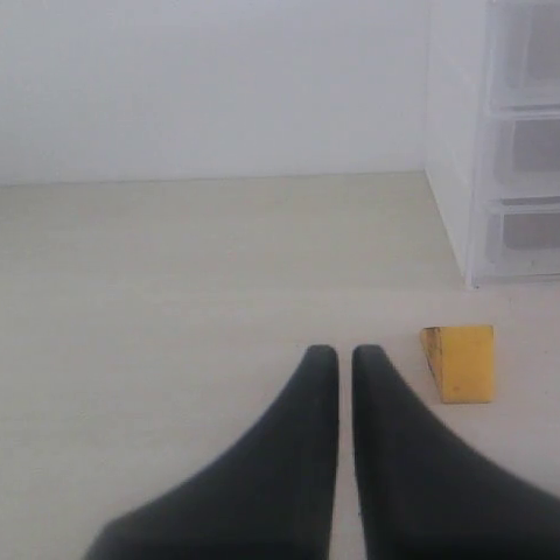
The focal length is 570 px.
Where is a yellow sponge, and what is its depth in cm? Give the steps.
Position in the image: (459, 350)
Opposite edges: (456, 327), (459, 403)
Size in pixels = √((459 − 456)² + (403 − 327)²) = 76 px
Actual size ≈ 4.9 cm
Distance = focal length × actual size ÷ size in pixels = 570 × 4.9 ÷ 76 = 36.8 cm
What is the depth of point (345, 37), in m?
0.612
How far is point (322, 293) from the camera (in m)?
0.481
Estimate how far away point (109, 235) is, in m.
0.583
